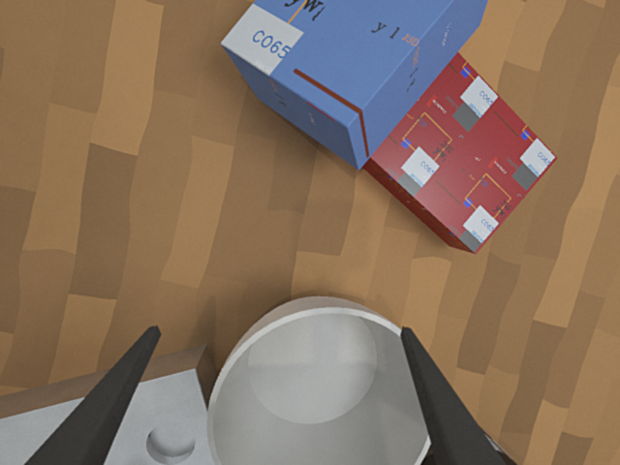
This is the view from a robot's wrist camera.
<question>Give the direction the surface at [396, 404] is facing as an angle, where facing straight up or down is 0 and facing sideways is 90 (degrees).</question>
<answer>75</answer>
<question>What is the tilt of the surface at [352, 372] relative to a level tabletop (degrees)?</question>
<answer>0</answer>
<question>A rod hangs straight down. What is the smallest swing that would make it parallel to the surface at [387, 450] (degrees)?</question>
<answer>10</answer>
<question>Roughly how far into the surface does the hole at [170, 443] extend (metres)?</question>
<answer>0.005</answer>
